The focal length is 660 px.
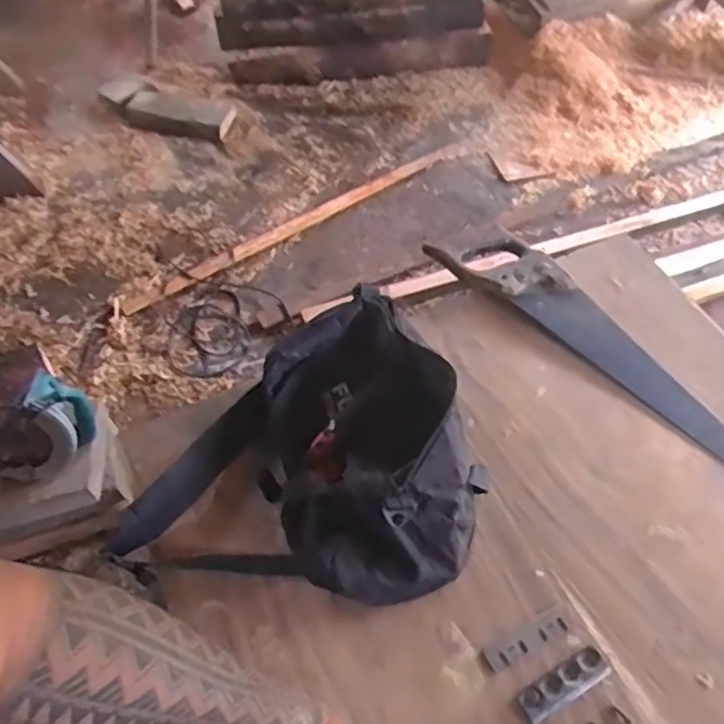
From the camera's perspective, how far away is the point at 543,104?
236.9 cm

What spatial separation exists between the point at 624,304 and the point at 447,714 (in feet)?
2.036

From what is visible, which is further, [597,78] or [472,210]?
[597,78]

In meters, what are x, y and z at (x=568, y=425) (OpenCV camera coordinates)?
(0.277, 0.087, 0.874)

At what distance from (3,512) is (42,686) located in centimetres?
112.6

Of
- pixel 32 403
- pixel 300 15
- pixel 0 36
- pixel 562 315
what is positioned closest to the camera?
pixel 562 315

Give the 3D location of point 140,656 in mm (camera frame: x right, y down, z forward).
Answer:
(-148, 196, 428)

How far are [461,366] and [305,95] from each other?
6.293 ft

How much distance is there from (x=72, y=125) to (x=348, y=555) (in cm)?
193.5

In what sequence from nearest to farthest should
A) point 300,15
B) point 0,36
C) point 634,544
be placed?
point 634,544, point 0,36, point 300,15

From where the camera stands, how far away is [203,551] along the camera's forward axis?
31.77 inches

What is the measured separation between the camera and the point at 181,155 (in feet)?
7.149

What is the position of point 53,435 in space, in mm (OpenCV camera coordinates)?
(-617, 150, 1314)

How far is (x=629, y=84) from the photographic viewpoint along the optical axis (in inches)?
98.03

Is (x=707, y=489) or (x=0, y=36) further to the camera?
(x=0, y=36)

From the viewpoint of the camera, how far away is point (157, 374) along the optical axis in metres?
1.823

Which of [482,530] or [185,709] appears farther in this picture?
[482,530]

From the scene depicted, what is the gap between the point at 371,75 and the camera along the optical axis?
2684 mm

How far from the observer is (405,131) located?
2405mm

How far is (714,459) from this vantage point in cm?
83.5

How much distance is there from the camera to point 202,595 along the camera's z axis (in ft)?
2.462

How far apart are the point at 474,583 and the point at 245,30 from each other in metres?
2.218

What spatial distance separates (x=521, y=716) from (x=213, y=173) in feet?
6.338
